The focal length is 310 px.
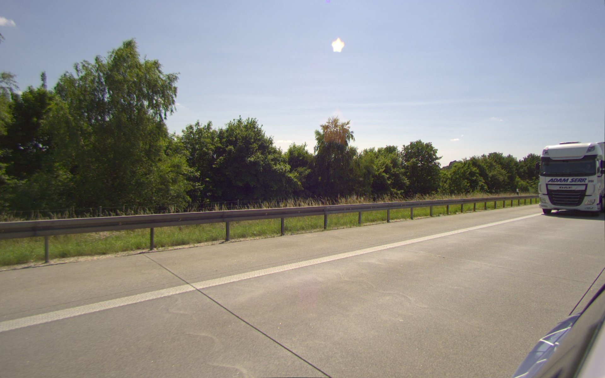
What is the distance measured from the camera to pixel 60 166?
2100 cm

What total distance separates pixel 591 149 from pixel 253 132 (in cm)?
2743

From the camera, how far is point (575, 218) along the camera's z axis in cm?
1468

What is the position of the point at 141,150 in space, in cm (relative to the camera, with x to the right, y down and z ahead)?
(-1039, -225, 2069)

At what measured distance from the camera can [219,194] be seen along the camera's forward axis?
3527 cm

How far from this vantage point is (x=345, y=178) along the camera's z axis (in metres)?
38.2

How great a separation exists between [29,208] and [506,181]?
8691cm

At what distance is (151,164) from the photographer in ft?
71.2

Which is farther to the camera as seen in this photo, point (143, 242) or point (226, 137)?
point (226, 137)

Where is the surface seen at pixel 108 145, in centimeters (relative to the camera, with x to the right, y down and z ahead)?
(-1165, -235, 1916)

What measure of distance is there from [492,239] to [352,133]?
1195 inches

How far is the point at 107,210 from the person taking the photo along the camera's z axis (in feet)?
68.6

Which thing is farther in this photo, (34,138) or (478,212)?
(34,138)

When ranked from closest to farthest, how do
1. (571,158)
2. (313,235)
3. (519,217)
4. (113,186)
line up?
1. (313,235)
2. (519,217)
3. (571,158)
4. (113,186)

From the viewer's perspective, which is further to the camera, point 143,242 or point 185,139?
point 185,139

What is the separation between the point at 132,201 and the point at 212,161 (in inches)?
484

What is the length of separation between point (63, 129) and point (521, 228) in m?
21.9

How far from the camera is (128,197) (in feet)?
63.6

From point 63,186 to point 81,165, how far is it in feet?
8.92

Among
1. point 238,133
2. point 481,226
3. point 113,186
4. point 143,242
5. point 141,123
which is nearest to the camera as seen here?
point 143,242

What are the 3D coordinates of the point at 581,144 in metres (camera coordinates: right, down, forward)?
(14.95, -2.10, 16.52)

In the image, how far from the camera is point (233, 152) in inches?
1269

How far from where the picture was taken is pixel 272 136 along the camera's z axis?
34.9 metres
